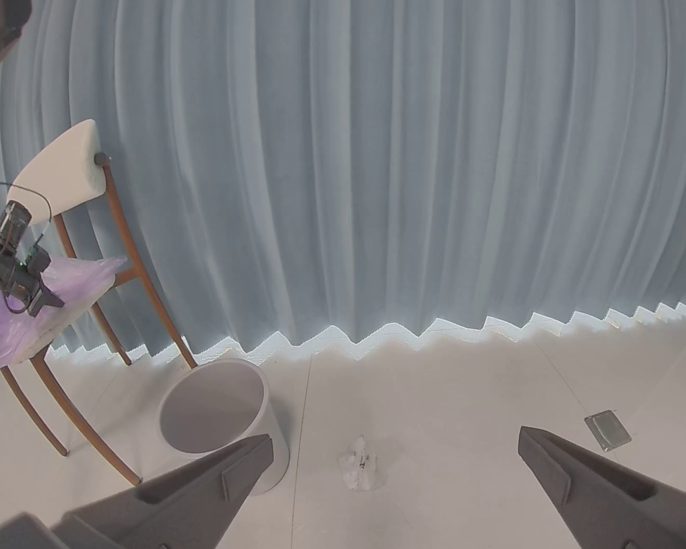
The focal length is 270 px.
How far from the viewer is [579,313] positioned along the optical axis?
812mm

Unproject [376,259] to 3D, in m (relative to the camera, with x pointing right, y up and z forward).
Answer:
(0.096, 0.044, 0.768)

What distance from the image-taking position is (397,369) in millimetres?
748

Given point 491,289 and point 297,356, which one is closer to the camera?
point 491,289

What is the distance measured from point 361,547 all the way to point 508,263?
0.814 metres

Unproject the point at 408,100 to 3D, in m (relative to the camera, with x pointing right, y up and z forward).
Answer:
(0.138, 0.419, 0.573)

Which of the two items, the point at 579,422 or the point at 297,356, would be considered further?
the point at 297,356

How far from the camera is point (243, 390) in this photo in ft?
1.795

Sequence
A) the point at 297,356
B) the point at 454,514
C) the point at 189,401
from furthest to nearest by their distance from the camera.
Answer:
the point at 297,356 → the point at 189,401 → the point at 454,514

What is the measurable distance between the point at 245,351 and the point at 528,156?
3.367ft

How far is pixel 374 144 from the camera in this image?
2.045 feet

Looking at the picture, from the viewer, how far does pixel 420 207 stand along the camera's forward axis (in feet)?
2.178

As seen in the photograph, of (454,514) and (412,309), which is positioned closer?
(454,514)

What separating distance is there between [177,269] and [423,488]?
2.879ft

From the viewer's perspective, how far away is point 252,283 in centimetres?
82.2

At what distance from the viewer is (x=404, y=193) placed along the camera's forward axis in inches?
26.91

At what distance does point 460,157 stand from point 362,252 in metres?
0.362

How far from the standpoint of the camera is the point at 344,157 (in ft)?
1.978

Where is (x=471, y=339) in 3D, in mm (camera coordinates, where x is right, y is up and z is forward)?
(431, -214, 807)

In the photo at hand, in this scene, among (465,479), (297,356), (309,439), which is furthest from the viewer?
(297,356)

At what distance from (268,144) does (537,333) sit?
1015 mm

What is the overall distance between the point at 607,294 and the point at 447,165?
0.797m

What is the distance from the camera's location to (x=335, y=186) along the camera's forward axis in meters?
0.652
